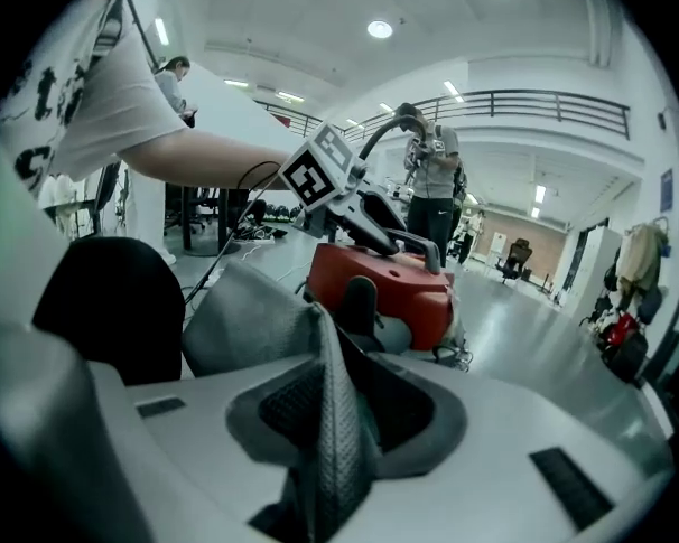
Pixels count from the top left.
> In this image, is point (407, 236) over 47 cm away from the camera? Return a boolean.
False
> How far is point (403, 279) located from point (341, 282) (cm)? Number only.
6.8
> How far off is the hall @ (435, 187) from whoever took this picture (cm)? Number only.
111.0
